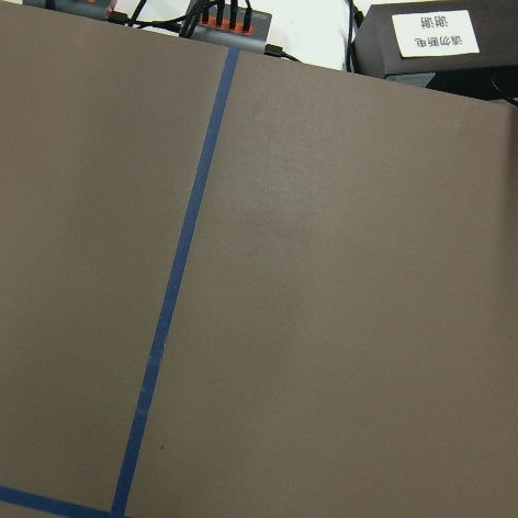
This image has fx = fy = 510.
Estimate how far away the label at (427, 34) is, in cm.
53.0
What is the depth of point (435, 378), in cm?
39.4
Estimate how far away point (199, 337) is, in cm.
39.7
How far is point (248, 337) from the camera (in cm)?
39.8
